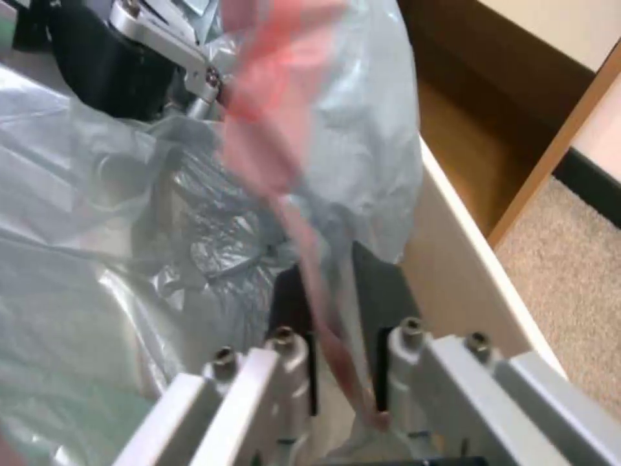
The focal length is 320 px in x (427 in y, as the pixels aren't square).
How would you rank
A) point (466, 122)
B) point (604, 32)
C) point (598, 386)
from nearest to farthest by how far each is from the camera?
point (604, 32)
point (598, 386)
point (466, 122)

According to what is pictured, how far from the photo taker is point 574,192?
0.623 meters

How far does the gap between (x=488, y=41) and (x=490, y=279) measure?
1.897 feet

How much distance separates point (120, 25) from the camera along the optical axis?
128mm

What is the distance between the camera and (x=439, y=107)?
58.2 centimetres

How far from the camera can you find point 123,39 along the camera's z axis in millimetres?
131

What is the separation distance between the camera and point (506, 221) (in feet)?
1.301

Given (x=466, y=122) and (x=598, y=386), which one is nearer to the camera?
(x=598, y=386)

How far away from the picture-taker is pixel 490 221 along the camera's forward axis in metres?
0.469

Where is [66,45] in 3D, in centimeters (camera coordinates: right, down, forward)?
(-10.6, -6.2, 13.6)

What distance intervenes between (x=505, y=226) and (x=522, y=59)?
327 millimetres

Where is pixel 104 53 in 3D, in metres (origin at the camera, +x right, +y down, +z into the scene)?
(-0.088, -0.058, 0.133)

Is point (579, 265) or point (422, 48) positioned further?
point (422, 48)

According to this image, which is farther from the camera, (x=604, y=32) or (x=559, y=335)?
(x=559, y=335)

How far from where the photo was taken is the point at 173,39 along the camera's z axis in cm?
14.4

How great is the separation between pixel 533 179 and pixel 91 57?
0.409 metres

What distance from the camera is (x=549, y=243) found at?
561mm

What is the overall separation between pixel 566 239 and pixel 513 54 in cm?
27.5

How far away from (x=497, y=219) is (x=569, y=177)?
285mm

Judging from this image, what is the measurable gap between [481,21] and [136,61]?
66.0cm

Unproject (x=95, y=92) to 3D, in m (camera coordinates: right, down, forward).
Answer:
(-0.098, -0.048, 0.142)

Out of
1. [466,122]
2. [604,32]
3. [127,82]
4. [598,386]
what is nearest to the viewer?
[127,82]

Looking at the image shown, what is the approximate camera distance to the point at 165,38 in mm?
140
